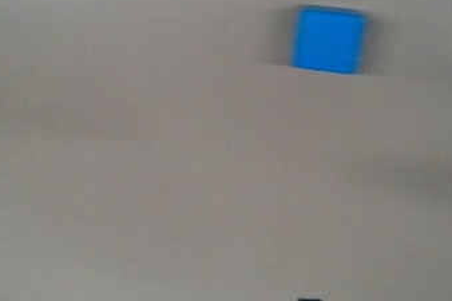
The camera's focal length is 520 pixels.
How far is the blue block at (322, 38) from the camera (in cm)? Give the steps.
Actual size ≈ 5.4 cm
Endpoints: (295, 35), (362, 43)
Size in the image = √((362 - 295)² + (43 - 35)²) = 67 px
Distance from the camera = focal length · actual size / size in the image = 520 · 5.4 / 67 = 41.9 cm
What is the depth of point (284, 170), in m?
0.526
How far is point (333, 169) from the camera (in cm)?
51.1
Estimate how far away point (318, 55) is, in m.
0.437
